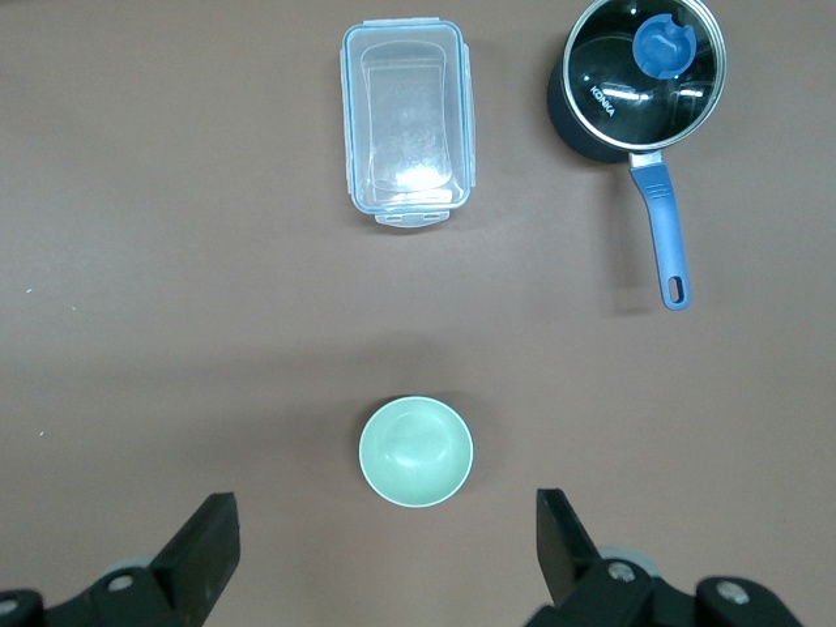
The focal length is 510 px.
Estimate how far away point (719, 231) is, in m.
0.618
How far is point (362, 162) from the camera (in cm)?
55.8
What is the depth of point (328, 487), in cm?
64.6
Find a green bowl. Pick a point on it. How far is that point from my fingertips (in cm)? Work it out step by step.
Where the fingertips would meet: at (387, 499), depth ≈ 16.4 cm
Green bowl: at (416, 443), depth ≈ 63.6 cm
Ahead = object depth - fingertip depth = 63.6 - 16.4 = 47.2 cm
Right of the fingertips ≈ 0.4 cm
Down from the fingertips ≈ 10.1 cm
Total distance = √(ahead² + right² + down²) = √(47.2² + 0.4² + 10.1²) = 48.3 cm
